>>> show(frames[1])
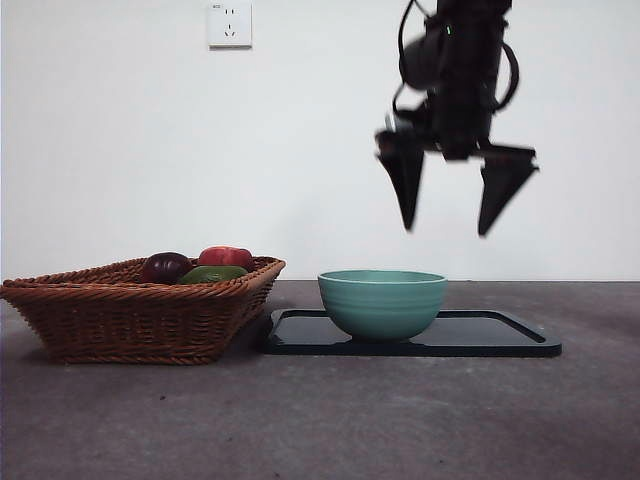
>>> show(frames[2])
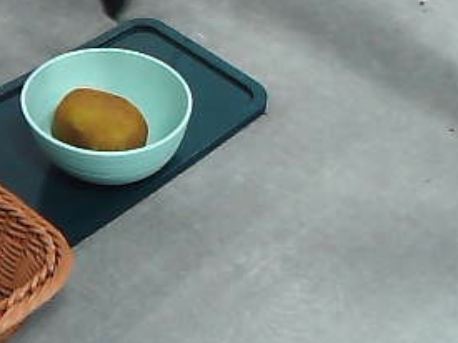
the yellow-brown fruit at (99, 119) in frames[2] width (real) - 7 cm
